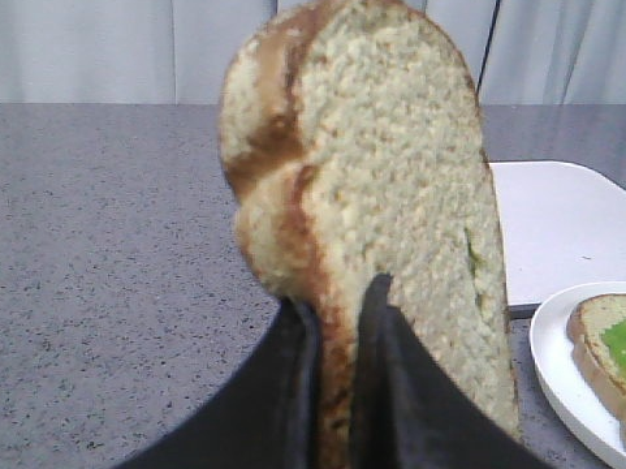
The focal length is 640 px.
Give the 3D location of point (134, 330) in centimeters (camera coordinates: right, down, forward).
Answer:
(-10.5, 5.6, 39.0)

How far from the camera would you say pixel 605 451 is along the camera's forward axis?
312 millimetres

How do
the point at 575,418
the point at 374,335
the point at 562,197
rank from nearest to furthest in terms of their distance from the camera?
the point at 374,335
the point at 575,418
the point at 562,197

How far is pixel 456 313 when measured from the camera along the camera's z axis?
15.3 cm

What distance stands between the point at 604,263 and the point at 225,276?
11.43 inches

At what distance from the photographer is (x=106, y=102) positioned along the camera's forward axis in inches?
29.26

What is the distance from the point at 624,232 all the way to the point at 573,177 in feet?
0.372

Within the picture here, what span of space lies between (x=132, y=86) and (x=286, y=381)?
0.710 metres

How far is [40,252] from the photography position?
17.98 inches

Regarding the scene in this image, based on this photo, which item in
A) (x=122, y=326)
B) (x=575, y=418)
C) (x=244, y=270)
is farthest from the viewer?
(x=244, y=270)

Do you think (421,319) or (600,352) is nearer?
(421,319)

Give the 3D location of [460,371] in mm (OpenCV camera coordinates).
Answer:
(35, 33, 152)

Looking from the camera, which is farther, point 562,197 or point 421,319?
point 562,197

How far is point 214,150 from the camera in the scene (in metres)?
0.647

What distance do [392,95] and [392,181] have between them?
20mm

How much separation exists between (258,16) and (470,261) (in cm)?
63.8

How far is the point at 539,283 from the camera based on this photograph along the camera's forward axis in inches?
18.03

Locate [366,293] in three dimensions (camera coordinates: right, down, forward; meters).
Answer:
(0.010, 0.011, 0.119)

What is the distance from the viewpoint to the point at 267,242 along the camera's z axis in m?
0.115

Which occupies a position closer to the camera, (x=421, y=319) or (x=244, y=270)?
(x=421, y=319)

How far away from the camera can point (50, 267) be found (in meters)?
0.441

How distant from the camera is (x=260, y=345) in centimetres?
10.2

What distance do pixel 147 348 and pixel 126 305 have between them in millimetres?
46
